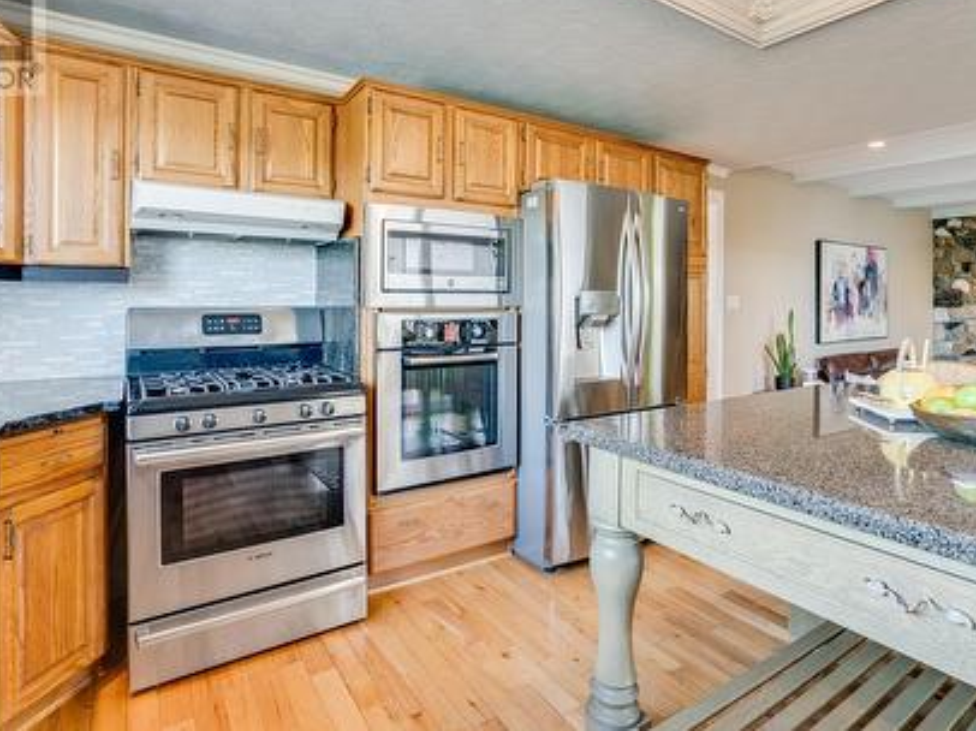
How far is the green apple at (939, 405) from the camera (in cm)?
132.3
